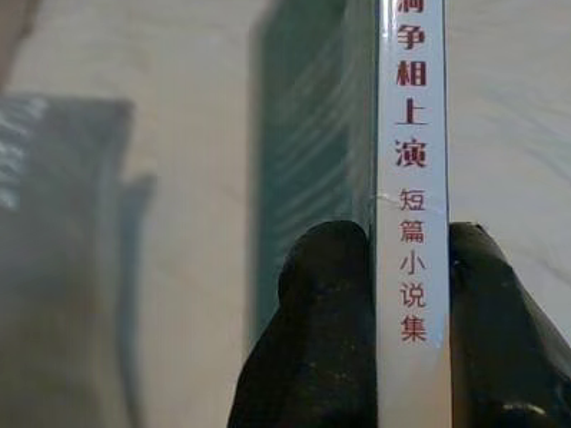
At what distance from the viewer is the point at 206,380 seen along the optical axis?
319 mm

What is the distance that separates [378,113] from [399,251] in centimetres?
2.0

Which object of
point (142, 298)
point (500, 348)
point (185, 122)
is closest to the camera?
point (500, 348)

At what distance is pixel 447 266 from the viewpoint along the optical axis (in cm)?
7.4

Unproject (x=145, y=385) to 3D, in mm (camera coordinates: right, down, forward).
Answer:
(-74, 92, 323)

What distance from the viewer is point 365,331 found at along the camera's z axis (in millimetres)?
68

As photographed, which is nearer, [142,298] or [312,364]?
[312,364]

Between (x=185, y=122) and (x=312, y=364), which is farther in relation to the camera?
(x=185, y=122)

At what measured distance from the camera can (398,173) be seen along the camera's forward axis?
78 mm

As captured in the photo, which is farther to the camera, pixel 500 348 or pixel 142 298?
pixel 142 298

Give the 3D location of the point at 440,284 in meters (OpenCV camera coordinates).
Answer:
(0.020, 0.009, 0.073)

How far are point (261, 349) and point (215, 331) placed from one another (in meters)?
0.279

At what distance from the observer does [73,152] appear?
34.4 cm

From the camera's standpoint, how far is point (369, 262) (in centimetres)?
7.9

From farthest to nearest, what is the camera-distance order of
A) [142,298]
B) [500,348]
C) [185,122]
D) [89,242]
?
[185,122] > [142,298] > [89,242] > [500,348]

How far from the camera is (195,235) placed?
16.18 inches

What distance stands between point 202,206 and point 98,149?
0.094 meters

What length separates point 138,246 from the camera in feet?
1.343

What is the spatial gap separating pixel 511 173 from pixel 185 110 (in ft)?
0.966

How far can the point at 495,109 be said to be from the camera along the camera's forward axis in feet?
1.592

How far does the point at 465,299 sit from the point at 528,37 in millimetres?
589

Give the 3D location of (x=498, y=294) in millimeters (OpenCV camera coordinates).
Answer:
(26, 10, 70)
